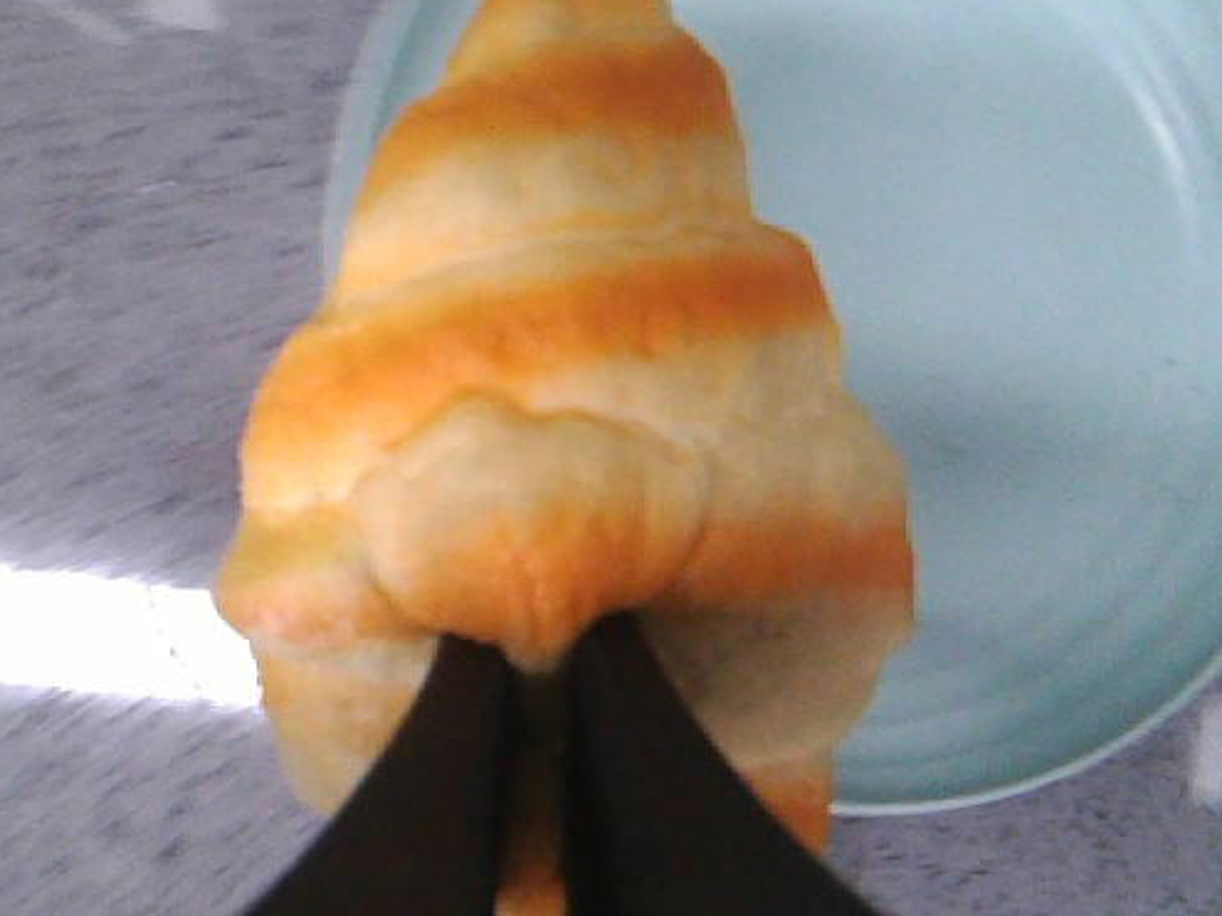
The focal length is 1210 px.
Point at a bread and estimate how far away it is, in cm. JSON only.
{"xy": [559, 403], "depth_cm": 11.0}
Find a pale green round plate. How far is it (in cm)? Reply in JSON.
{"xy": [1035, 104], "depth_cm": 26.0}
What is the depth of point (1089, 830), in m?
0.26
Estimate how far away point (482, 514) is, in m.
0.10
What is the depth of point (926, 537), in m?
0.26
